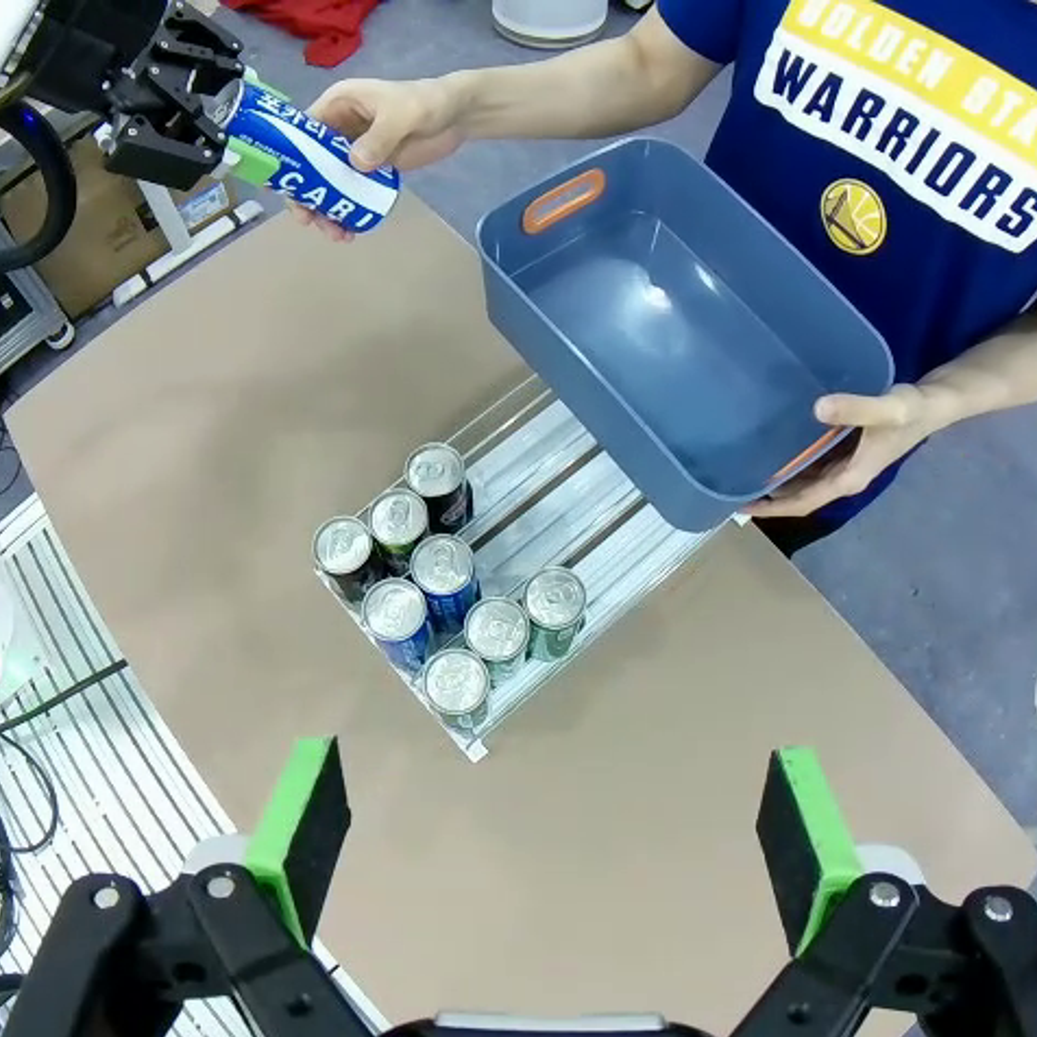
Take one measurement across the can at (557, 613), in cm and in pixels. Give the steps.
Real span ~ 4.3 cm
Opposite edges: (528, 613), (582, 613)
Span in pixels = 582 - 528 = 54 px
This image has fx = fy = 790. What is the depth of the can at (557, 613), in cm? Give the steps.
Distance from the camera = focal length * real span / span in pixels = 790 * 4.3 / 54 = 62.9 cm
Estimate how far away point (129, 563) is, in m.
0.762
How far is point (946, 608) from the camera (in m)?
1.698
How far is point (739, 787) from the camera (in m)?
0.707
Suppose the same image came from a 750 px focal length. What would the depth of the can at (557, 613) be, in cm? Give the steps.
Distance from the camera = focal length * real span / span in pixels = 750 * 4.3 / 54 = 59.7 cm
